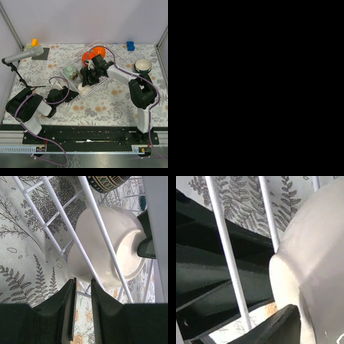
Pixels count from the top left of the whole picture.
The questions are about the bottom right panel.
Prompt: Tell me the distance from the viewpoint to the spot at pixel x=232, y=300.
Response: 21.8 cm

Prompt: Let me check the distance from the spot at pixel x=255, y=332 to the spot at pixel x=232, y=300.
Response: 10.7 cm

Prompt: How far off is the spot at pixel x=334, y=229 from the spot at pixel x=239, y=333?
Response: 24.4 cm

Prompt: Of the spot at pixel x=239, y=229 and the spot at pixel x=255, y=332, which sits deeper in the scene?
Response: The spot at pixel x=239, y=229

